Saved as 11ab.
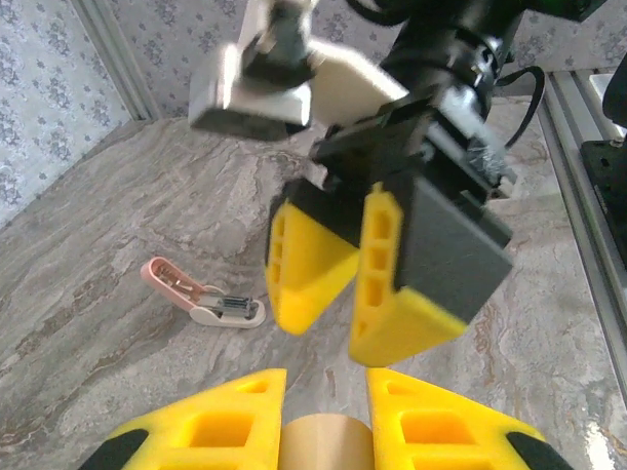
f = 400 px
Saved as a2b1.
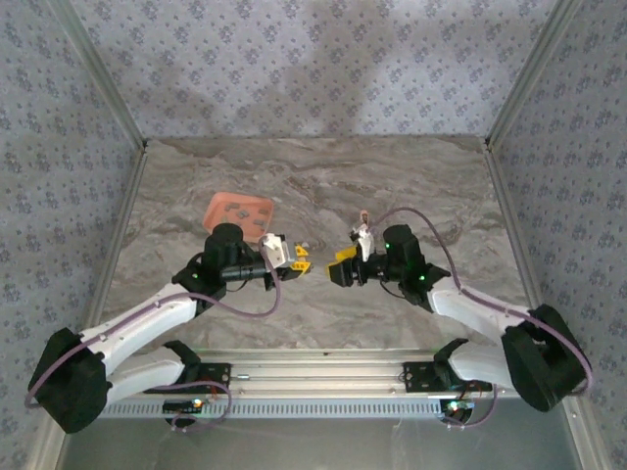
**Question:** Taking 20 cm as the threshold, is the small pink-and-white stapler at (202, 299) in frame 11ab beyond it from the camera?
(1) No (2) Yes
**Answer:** 2

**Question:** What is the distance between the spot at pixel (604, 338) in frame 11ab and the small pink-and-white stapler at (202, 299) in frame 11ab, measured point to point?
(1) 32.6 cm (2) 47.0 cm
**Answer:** 1

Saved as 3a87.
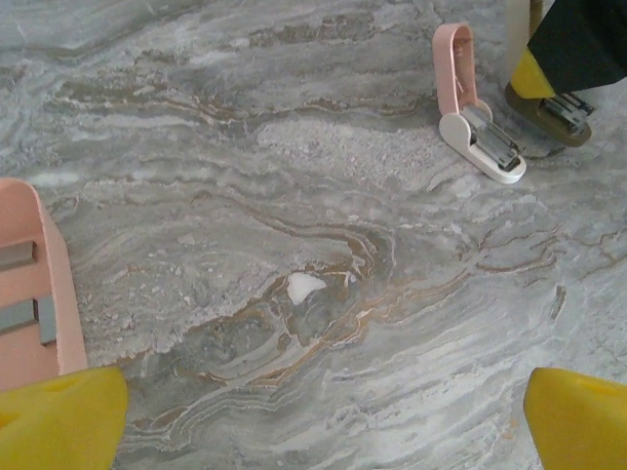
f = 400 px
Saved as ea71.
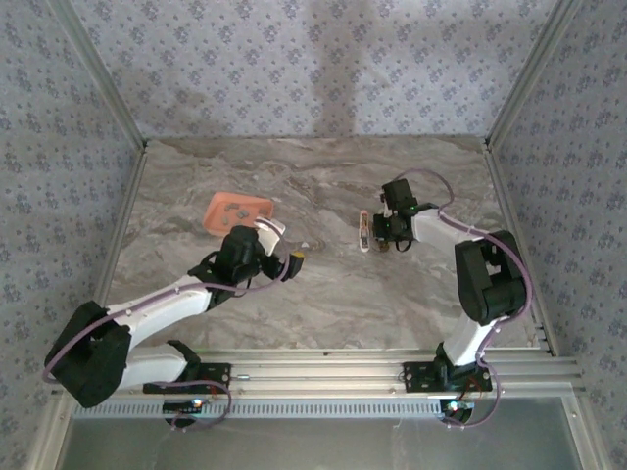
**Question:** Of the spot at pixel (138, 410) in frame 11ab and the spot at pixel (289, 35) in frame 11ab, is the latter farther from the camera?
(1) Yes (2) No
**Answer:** 2

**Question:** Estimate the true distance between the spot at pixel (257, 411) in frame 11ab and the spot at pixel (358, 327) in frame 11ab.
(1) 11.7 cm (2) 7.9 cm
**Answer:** 2

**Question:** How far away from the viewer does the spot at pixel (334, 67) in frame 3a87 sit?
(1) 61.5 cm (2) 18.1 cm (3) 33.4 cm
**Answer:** 3

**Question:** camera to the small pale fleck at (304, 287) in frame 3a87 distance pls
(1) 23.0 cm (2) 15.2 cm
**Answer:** 1

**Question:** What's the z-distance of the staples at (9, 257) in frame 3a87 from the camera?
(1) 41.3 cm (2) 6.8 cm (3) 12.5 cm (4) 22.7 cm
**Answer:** 4

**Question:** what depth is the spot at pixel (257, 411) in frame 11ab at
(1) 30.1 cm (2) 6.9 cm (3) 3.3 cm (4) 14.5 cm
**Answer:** 2

